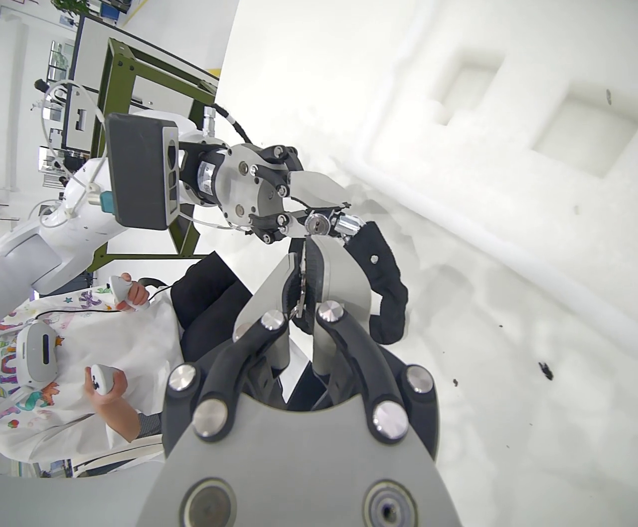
closest between the keyhole at pixel column 316, row 226 and point column 115, row 375: keyhole at pixel column 316, row 226
range point column 145, row 178 to the keyhole at pixel column 316, row 226 (inches): 4.6
real distance point column 230, row 84 to point column 303, row 35 (inches): 8.5
distance camera to point column 377, row 53 (inches): 10.2
point column 145, row 178 depth estimate (inches): 5.5
point column 377, row 53 / point column 395, row 68 distance (inches): 3.0
point column 395, row 68 depth from viewpoint (inches): 8.2
